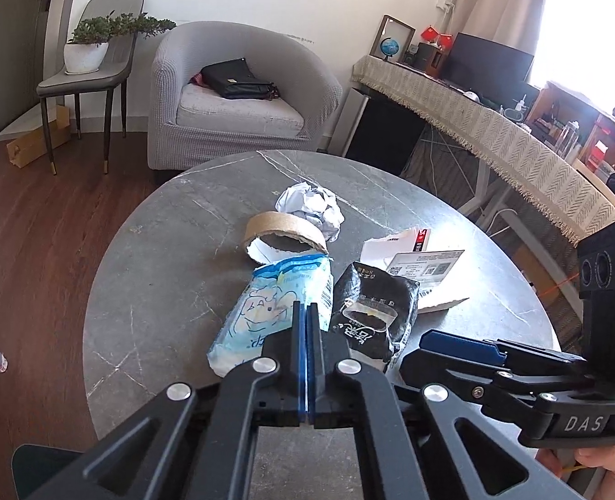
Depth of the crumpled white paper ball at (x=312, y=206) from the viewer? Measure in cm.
Estimated at 21.0 cm.
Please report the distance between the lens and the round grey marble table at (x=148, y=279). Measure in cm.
That's 15.8 cm.
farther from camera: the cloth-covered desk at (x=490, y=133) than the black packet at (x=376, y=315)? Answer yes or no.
yes
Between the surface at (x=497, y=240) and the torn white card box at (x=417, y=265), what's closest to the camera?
Closer: the torn white card box at (x=417, y=265)
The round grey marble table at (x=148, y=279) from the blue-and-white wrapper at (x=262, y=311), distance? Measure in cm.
Close to 8.5 cm.
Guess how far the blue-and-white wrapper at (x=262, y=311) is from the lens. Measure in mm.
The depth is 130 mm.
